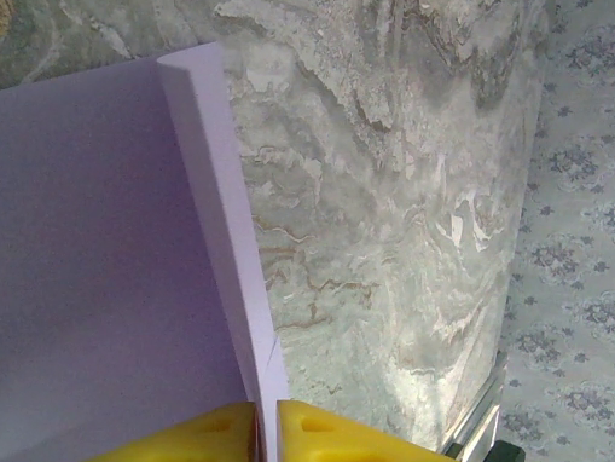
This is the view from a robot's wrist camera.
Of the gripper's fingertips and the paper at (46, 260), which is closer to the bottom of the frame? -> The gripper's fingertips.
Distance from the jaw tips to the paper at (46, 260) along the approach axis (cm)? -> 1.8 cm.
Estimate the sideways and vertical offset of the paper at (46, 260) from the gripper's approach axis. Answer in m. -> 0.045 m left, 0.027 m up.
